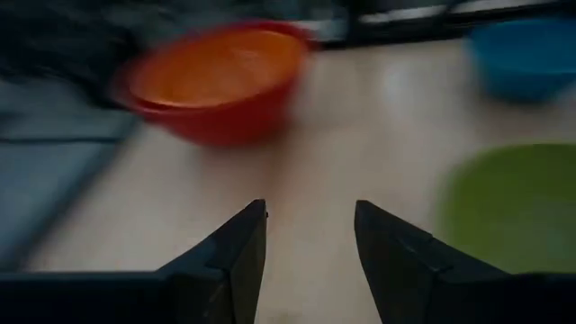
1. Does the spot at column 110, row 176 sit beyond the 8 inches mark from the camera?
Yep.
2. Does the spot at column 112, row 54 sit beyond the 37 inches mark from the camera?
Yep.
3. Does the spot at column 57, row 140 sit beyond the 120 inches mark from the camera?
Nope.
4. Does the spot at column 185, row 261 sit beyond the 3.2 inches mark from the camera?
Nope.
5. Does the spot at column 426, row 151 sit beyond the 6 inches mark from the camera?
Yep.
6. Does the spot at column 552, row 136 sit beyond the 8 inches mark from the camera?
Yep.
